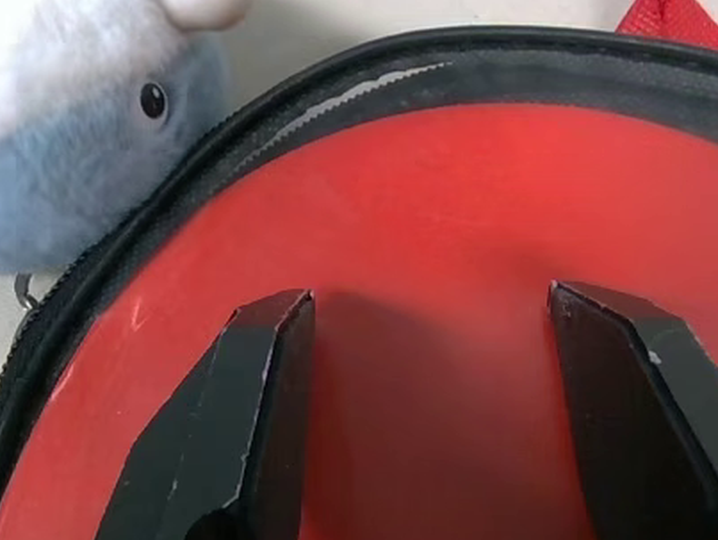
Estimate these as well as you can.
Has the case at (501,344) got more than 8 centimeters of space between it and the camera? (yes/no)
Yes

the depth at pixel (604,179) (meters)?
About 0.116 meters

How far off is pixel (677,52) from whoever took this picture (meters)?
About 0.123 meters

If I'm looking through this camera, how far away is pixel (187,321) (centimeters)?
About 11.0 centimeters

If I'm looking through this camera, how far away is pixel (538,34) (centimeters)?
About 12.8 centimeters

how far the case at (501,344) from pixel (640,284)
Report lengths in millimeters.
About 24 millimeters

